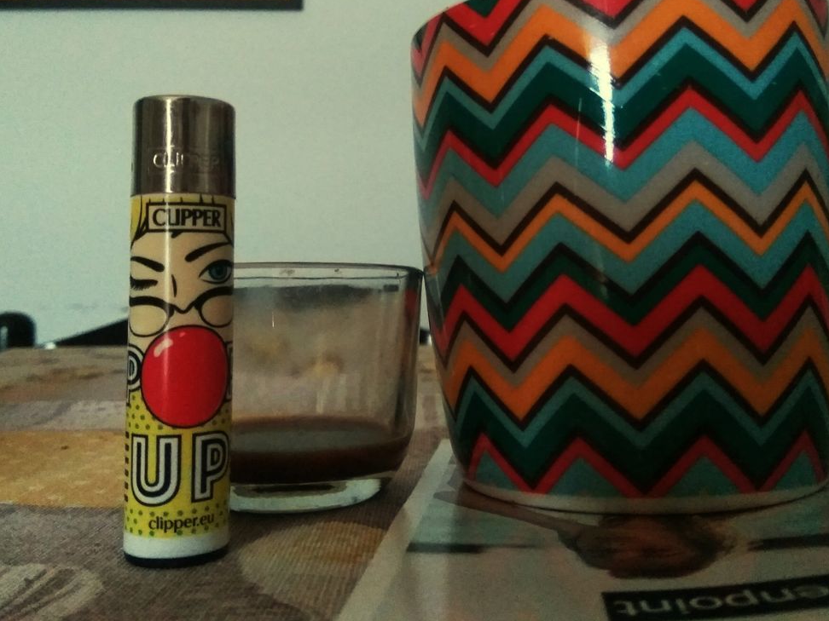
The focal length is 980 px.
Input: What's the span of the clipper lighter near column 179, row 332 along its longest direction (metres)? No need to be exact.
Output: Roughly 0.07 m.
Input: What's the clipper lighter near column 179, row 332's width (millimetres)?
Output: roughly 16 mm
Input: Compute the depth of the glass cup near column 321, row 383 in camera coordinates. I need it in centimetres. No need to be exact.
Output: About 19 cm from the camera.
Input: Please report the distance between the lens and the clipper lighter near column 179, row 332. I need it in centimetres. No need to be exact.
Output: Looks like 15 cm.
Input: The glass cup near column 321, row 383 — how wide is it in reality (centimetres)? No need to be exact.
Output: Roughly 5 cm.
